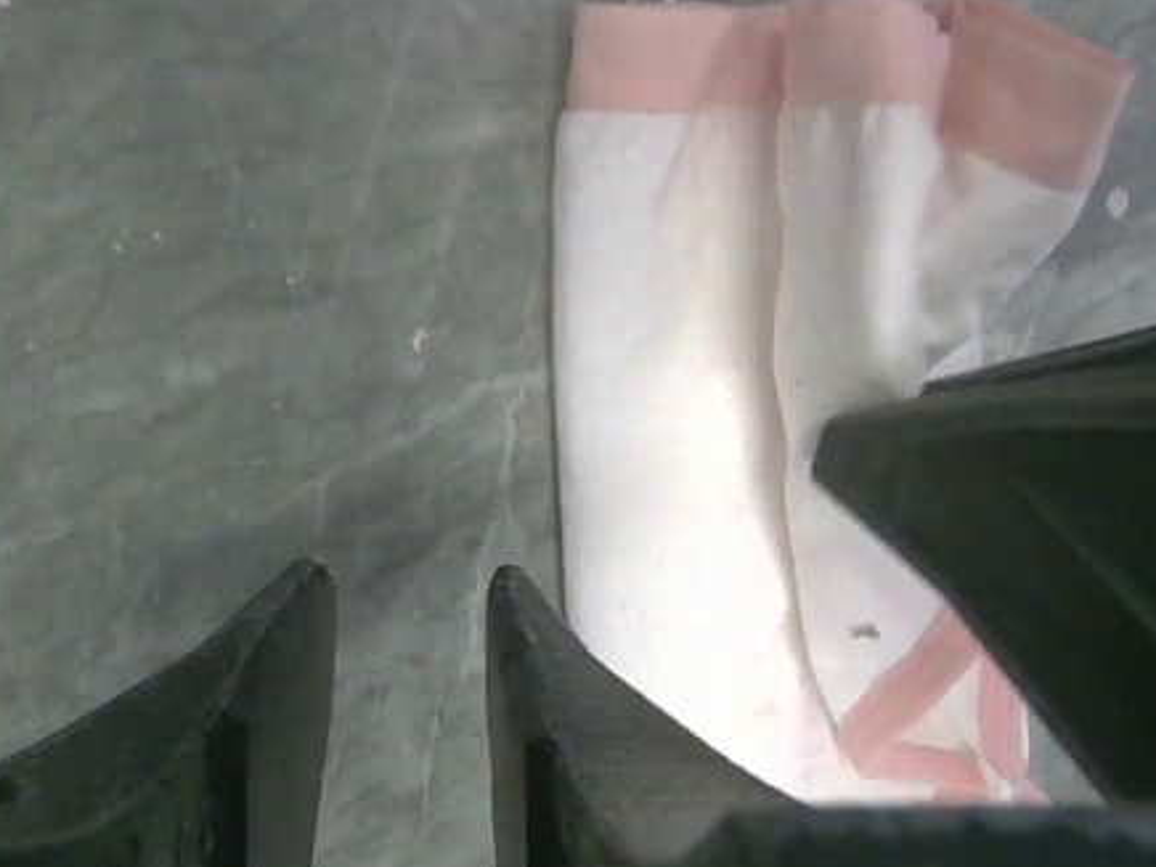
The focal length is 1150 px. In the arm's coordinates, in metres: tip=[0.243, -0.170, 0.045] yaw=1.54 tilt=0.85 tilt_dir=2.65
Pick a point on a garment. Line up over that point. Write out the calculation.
Garment: at (825, 147)
Spot straight below the gripper: (314, 527)
Error right in the picture ~ 0.074 m
Error up in the picture ~ 0.060 m
Picture right, in the arm's axes = (cos(yaw), sin(yaw)) = (cos(1.54), sin(1.54)) = (0.031, 1.000)
Picture up, in the arm's axes = (-sin(yaw), cos(yaw)) = (-1.000, 0.031)
Move = error right * picture right + error up * picture up = 0.074 * (0.031, 1.000) + 0.060 * (-1.000, 0.031) = (-0.058, 0.076) m
Goal = tip + move = (0.243, -0.170) + (-0.058, 0.076) = (0.185, -0.094) m
Length of the move = sqrt((-0.058)**2 + 0.076**2) = 0.096 m
Lined up before the move (within 0.02 m)? 0.096 >= 0.02, so no
